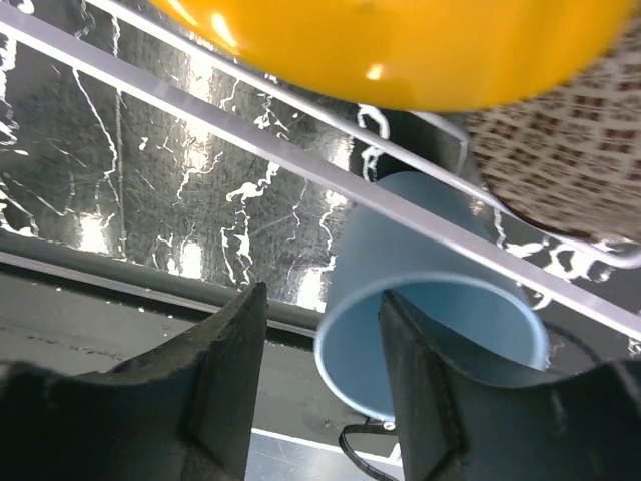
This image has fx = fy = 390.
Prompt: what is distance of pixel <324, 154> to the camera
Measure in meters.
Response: 0.209 metres

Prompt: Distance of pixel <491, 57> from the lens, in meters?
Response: 0.073 metres

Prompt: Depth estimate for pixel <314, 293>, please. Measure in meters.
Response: 0.265 metres

